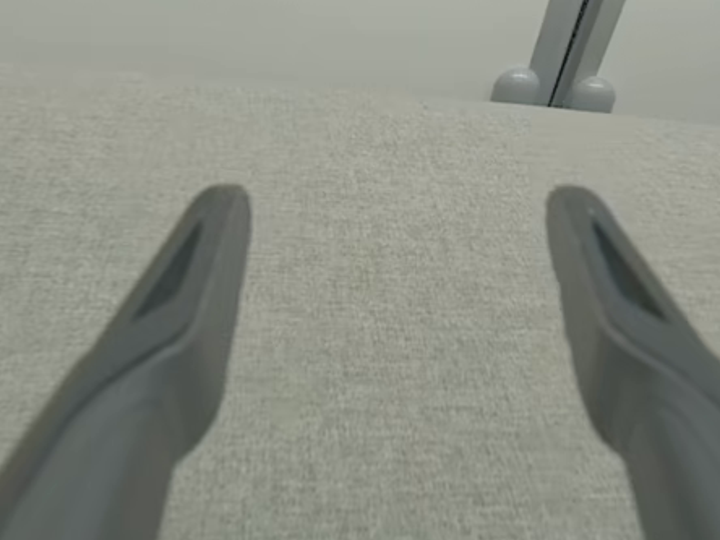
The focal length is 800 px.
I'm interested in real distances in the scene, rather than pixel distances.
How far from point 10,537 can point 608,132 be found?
13.00 inches

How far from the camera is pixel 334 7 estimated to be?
0.61 m

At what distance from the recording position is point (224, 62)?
0.64 meters

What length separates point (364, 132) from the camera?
1.056 ft

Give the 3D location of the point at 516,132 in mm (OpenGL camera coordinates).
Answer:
(68, 60, -340)

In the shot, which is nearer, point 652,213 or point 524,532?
point 524,532

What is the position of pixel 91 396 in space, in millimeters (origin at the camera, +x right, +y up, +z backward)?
(-24, -11, -77)

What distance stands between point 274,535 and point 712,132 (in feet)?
0.96

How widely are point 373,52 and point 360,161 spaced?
365mm

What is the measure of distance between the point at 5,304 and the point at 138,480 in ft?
0.55

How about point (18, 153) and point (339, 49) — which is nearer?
point (18, 153)

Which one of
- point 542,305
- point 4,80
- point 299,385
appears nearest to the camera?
point 299,385

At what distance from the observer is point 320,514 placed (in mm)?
189

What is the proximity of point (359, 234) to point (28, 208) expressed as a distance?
104 mm

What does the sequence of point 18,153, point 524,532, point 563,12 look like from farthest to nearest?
point 563,12 → point 18,153 → point 524,532

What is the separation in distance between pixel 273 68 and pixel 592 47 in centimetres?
27.1

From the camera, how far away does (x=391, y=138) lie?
1.049 ft

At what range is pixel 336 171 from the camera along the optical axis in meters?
0.29

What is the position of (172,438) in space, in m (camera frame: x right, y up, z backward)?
(-0.018, -0.016, -0.082)

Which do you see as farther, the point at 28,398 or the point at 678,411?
the point at 28,398

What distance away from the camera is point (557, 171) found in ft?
1.04

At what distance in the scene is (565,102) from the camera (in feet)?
2.25

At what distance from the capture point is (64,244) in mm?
245
